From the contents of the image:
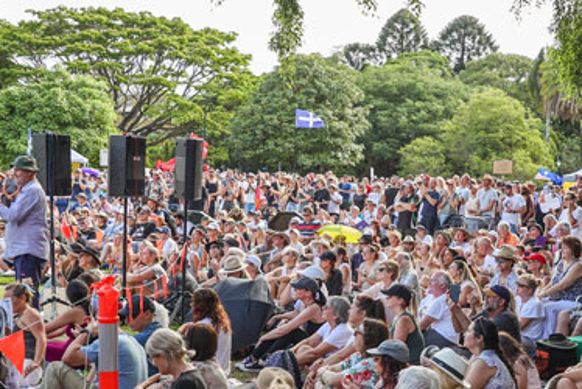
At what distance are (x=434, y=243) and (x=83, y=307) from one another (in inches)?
226

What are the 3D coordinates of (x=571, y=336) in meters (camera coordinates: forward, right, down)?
(8.17, 3.00, 1.52)

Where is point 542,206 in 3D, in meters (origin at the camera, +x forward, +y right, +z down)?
(16.82, 5.45, 0.24)

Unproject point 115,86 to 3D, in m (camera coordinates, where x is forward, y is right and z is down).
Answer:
(47.34, -9.97, -6.15)

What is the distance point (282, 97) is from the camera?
45.0 meters

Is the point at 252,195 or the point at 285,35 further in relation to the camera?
the point at 252,195

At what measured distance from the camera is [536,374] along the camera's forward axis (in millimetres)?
6250

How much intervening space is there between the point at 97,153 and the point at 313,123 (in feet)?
40.7

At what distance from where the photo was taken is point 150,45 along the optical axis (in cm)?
4673

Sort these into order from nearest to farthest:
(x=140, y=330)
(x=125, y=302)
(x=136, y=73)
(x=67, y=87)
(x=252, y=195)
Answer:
(x=140, y=330) < (x=125, y=302) < (x=252, y=195) < (x=67, y=87) < (x=136, y=73)

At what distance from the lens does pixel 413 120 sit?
51.2 m

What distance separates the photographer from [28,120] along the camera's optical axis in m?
37.8

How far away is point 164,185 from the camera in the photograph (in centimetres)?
2801

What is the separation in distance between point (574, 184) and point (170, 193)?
12.4 metres

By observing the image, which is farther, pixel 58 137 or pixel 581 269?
pixel 58 137

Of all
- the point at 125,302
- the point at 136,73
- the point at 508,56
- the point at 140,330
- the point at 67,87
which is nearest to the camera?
the point at 140,330

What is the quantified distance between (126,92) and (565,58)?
41.6 m

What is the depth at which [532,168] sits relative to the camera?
139 ft

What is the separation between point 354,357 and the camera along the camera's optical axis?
22.2 feet

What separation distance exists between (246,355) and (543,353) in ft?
12.7

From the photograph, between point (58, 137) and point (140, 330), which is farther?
point (58, 137)

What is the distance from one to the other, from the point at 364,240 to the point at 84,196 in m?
16.5

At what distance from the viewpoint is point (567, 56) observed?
27.6ft
